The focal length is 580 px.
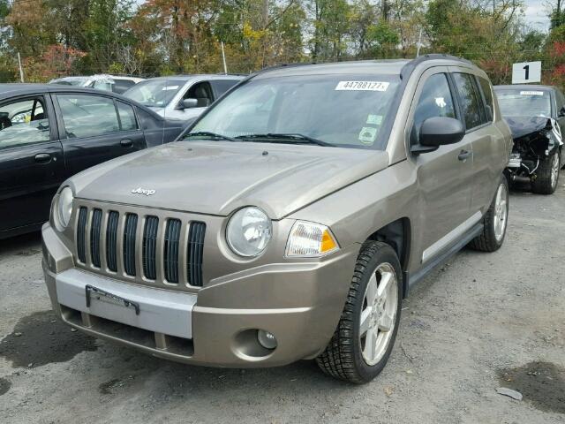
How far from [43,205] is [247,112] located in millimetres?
2583

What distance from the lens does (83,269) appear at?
10.0ft

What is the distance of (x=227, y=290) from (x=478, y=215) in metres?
3.00

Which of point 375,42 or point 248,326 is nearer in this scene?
point 248,326

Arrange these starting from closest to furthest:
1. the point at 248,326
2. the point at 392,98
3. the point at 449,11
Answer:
1. the point at 248,326
2. the point at 392,98
3. the point at 449,11

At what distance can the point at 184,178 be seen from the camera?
120 inches

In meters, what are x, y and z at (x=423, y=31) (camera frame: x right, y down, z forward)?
(6.69, -8.58, 27.77)

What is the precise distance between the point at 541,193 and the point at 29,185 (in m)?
7.15

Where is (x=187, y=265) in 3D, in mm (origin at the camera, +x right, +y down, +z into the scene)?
(-435, 245, 2680)

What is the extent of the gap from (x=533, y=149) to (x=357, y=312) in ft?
22.0

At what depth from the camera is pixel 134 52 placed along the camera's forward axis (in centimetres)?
2869

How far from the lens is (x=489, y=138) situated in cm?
495

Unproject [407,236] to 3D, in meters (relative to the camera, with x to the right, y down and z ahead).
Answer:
(0.75, 0.15, 3.50)

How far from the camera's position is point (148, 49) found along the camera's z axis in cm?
2798

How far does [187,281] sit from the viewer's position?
2.69 meters

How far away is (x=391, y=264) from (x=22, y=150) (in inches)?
152

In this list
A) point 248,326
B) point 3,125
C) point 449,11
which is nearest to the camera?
point 248,326

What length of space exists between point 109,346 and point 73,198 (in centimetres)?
105

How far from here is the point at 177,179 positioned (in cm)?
305

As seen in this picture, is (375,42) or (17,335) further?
(375,42)

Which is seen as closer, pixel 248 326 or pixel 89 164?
pixel 248 326

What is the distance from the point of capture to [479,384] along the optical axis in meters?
3.23

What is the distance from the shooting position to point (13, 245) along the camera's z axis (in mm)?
6051
